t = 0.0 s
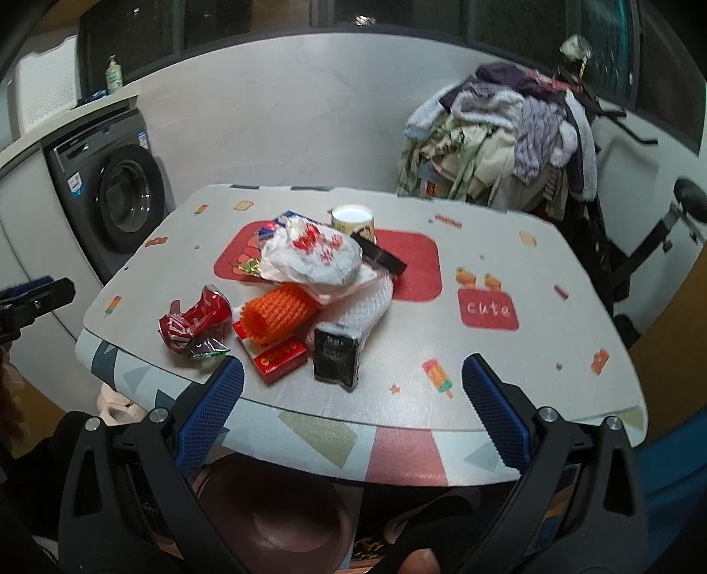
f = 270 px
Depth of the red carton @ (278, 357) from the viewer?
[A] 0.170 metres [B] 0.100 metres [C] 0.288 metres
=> C
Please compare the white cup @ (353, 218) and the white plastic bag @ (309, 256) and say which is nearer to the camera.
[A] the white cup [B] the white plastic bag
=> B
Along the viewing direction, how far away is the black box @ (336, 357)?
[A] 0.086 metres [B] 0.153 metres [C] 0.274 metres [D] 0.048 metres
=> C
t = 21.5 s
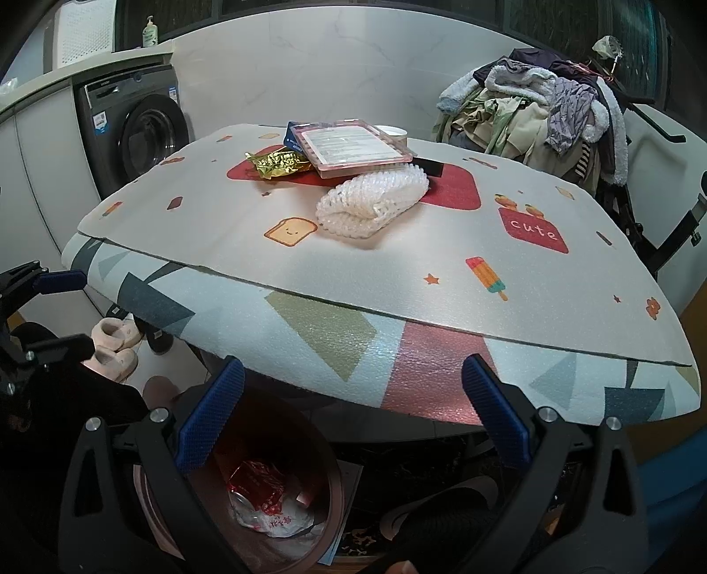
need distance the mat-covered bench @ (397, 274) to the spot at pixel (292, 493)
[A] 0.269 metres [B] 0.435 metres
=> B
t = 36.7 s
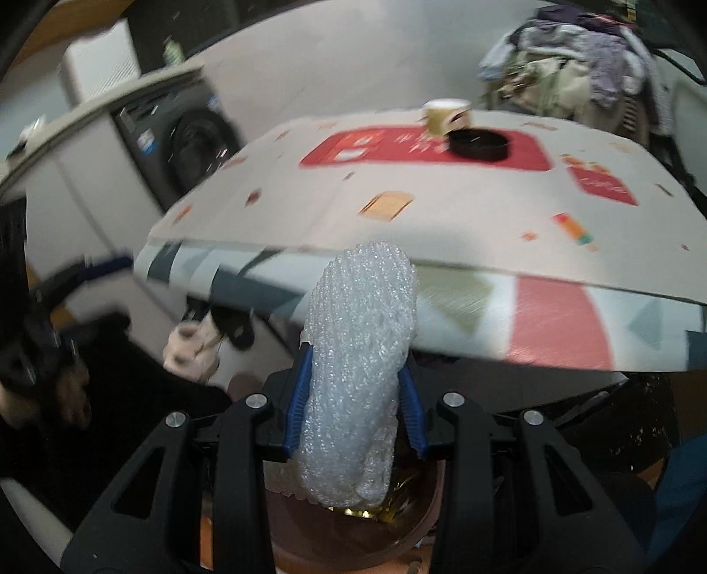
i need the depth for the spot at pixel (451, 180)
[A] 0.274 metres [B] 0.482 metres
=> A
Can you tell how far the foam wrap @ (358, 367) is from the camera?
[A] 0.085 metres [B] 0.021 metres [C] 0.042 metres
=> A
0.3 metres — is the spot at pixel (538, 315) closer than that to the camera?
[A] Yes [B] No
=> A
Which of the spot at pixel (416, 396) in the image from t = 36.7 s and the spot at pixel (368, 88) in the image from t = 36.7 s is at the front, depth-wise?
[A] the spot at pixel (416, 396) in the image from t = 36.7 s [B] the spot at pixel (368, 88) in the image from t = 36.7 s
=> A
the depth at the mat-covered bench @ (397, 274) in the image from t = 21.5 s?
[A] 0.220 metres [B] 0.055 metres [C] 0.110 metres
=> A
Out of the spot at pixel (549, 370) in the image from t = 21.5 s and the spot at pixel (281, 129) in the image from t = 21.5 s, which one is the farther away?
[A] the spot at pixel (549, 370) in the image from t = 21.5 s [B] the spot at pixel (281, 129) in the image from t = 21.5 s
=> B
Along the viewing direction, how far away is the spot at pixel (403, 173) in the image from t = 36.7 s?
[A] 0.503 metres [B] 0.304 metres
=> B
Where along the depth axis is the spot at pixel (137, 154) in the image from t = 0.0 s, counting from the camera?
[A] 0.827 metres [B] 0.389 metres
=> A
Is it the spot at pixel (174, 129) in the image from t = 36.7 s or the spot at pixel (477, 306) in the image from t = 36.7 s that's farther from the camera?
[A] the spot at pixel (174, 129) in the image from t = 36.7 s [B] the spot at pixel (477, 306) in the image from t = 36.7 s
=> A
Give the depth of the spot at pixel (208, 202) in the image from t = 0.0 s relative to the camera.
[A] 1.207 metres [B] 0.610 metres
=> B
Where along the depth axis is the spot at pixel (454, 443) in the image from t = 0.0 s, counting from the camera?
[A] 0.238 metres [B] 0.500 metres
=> A
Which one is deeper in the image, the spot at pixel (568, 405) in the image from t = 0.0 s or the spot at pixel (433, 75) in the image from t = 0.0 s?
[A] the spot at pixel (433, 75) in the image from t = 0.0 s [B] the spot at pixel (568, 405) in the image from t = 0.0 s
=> A
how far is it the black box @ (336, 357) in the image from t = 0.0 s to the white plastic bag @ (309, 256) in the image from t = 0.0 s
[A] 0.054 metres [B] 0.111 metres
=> B
